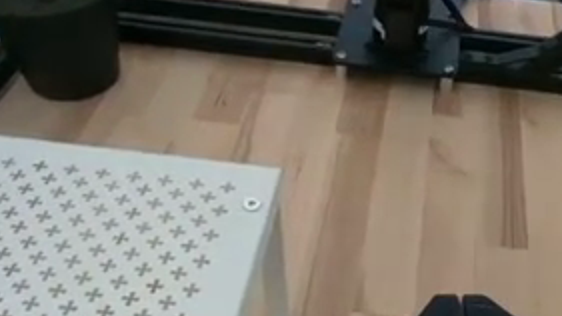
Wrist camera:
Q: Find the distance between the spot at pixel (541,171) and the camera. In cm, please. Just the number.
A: 58.8
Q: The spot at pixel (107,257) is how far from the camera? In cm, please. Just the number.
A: 32.0
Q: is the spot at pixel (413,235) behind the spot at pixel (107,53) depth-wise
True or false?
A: False
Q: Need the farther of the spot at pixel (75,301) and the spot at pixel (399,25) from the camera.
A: spot at pixel (399,25)
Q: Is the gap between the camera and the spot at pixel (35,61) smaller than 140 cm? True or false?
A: True
